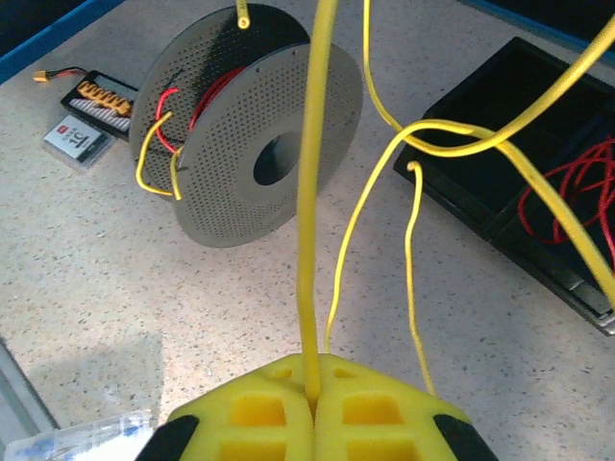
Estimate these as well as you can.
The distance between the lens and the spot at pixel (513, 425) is 0.31 m.
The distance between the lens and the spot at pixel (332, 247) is 0.39 m.
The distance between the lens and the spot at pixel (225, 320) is 0.37 m.
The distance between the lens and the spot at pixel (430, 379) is 0.33 m.
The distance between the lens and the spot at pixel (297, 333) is 0.36 m.
